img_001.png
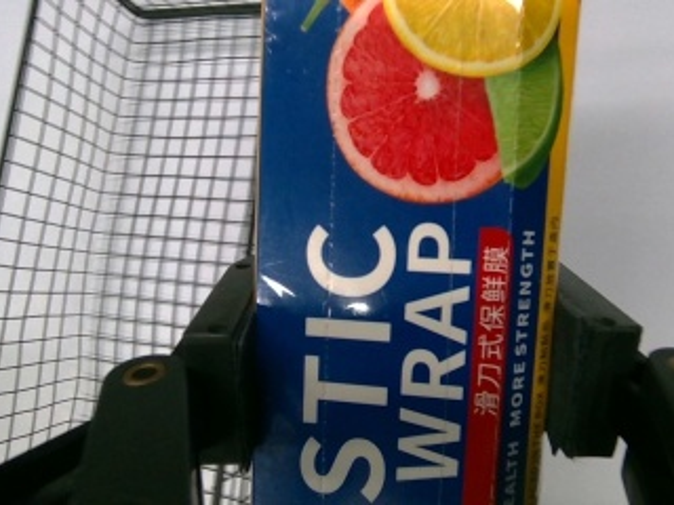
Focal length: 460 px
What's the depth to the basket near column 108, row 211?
11.9 inches
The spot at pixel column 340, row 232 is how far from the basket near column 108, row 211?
11.1 inches
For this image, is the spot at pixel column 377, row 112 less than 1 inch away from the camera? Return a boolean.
false
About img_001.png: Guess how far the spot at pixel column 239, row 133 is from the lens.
11.2 inches
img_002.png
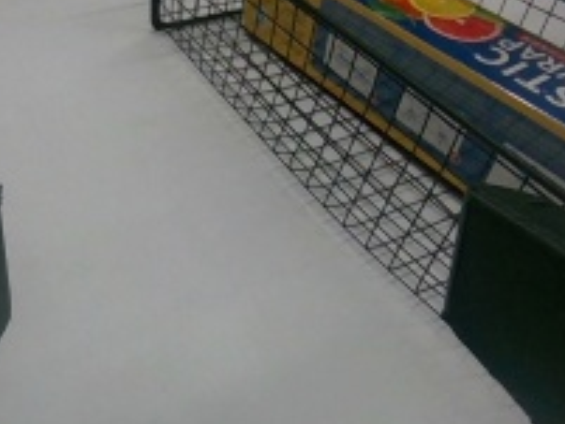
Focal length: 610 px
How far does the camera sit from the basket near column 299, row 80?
14.0 inches
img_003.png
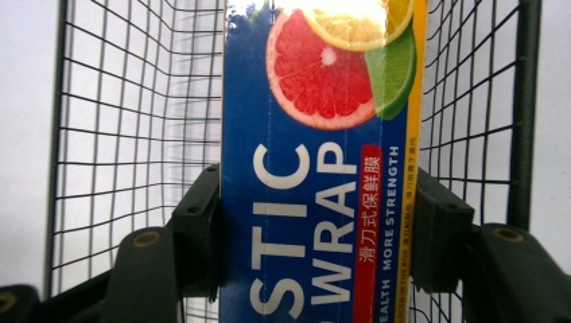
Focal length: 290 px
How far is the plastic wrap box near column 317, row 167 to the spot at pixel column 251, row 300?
1.4 inches
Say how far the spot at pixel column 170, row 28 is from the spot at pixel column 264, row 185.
6.3 inches
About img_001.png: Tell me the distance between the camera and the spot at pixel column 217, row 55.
11.6 inches
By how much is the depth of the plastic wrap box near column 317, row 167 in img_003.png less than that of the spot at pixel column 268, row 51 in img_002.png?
12.1 inches
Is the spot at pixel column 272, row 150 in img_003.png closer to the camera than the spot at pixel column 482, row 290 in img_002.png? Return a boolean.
true
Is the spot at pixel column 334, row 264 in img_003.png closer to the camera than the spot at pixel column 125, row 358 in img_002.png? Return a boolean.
true
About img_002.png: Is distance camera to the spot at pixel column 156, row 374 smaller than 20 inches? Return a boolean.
true
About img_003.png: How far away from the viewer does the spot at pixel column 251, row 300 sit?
2.7 inches
